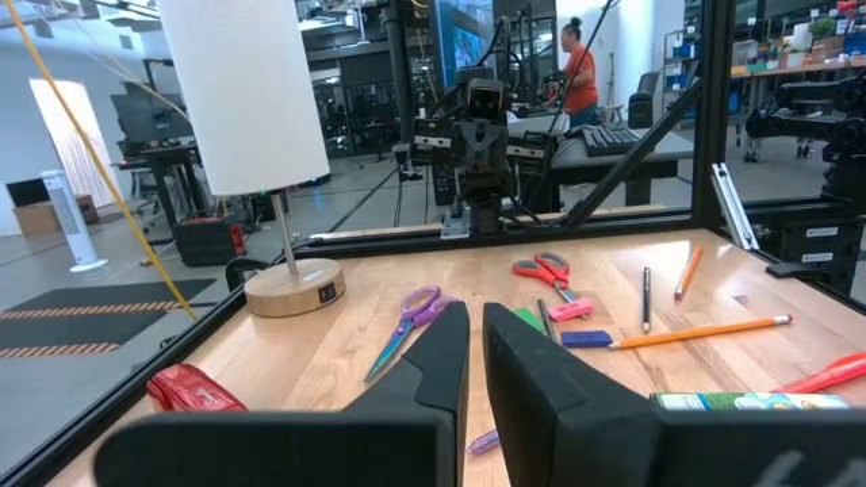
If I nudge the pink eraser seen at column 570, row 310 horizontally to decrease its separation from the gripper, does it move left or right?
left
To put the pink eraser seen at column 570, row 310 on the opposite side of the purple-teal scissors seen at column 422, row 306 in the camera's view, should it be moved left or right?
left
From the viewpoint of someone looking back toward the camera, is the purple-teal scissors seen at column 422, row 306 right of the blue eraser seen at column 575, row 338?
yes
